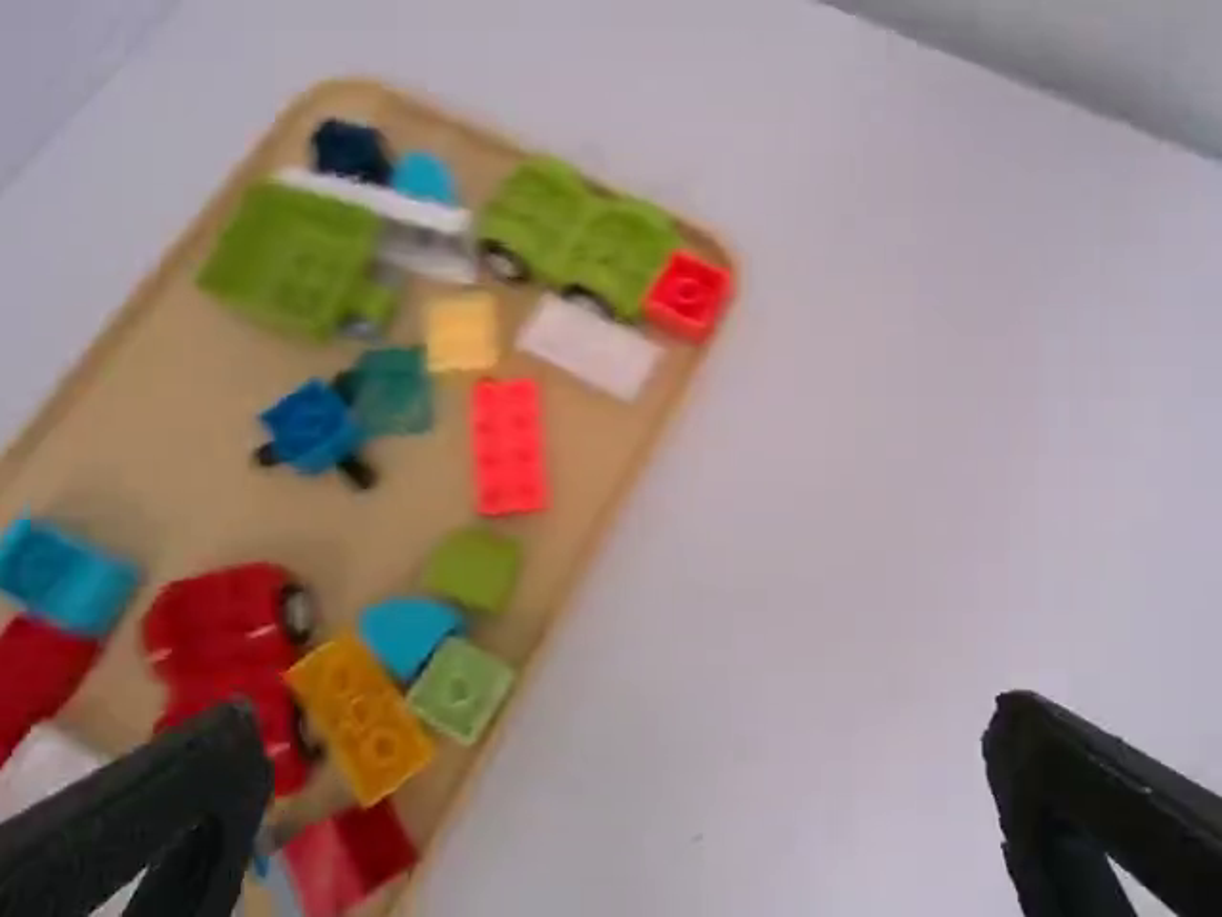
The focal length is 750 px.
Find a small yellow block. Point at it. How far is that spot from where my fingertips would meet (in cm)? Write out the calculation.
Where the fingertips would meet: pixel (631, 736), depth ≈ 9.5 cm
Small yellow block: pixel (375, 736), depth ≈ 29.6 cm
Forward = object depth − fingertip depth = 29.6 − 9.5 = 20.1 cm
Right of the fingertips ≈ -10.1 cm
Down from the fingertips ≈ 7.4 cm
Distance = √(forward² + right² + down²) = √(20.1² + (-10.1)² + 7.4²) = 23.7 cm
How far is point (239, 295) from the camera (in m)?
0.34
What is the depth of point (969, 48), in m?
0.44
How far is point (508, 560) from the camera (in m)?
0.32
